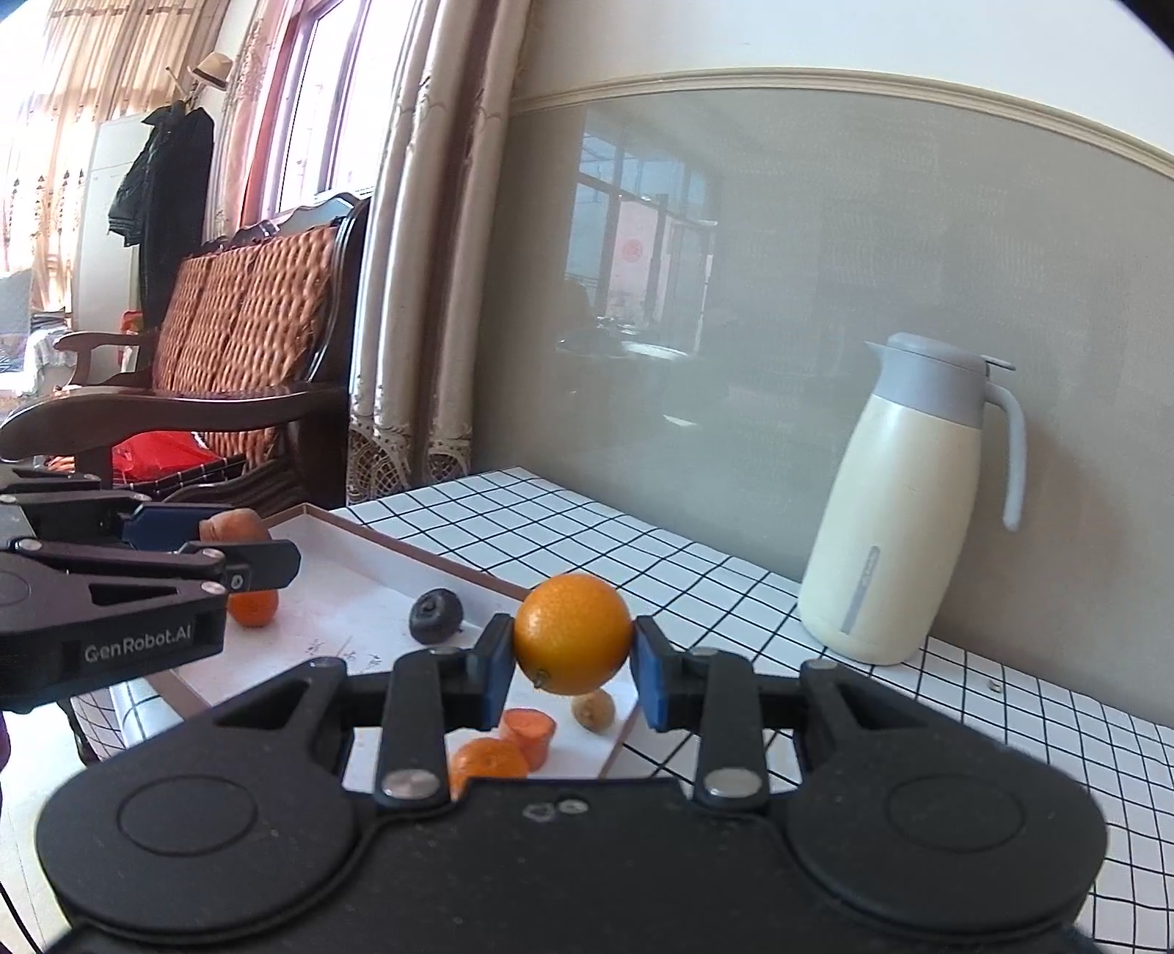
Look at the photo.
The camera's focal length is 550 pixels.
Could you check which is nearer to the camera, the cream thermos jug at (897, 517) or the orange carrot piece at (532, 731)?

the orange carrot piece

